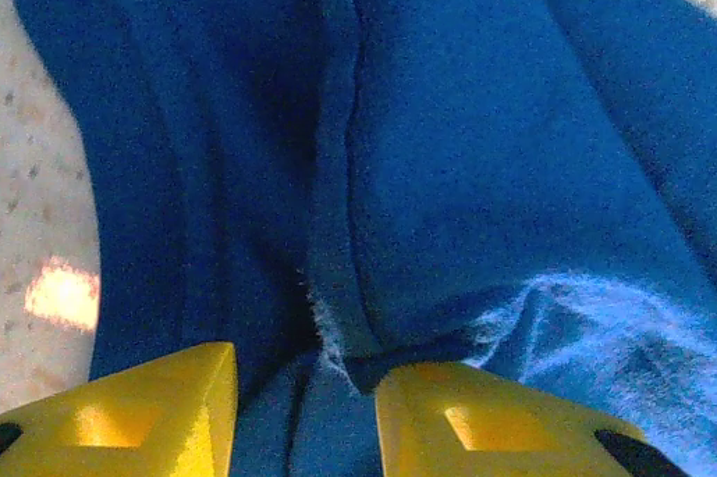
- How far forward must the end effector still travel before its fingertips draw level with the blue cloth @ (397, 124), in mm?
= 15
- Should you shift left or right to be lined up with the blue cloth @ (397, 124)?
= right
